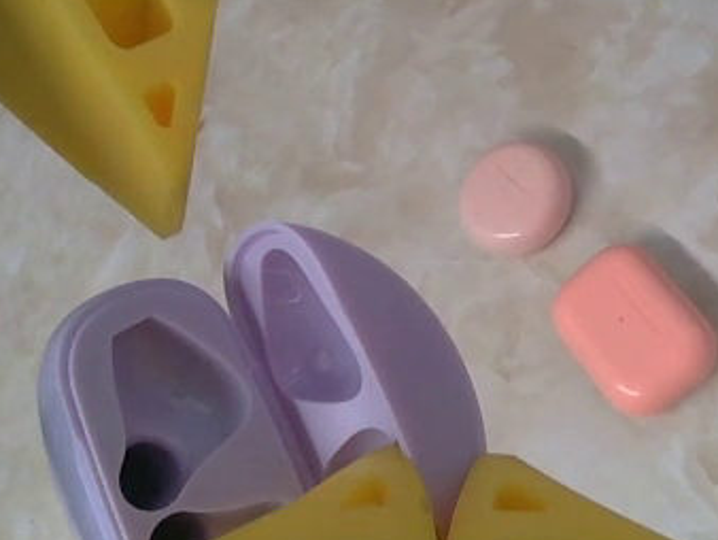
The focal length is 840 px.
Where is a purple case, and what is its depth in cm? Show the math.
Location: (194, 417)
Endpoints: (46, 433), (460, 359)
Apparent size = √((460 - 46)² + (433 - 359)²) = 421 px
True size ≈ 4.6 cm
Distance = focal length × true size / apparent size = 840 × 4.6 / 421 = 9.2 cm
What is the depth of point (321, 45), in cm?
46.9
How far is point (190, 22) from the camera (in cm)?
12.2
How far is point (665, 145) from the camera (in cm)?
33.7
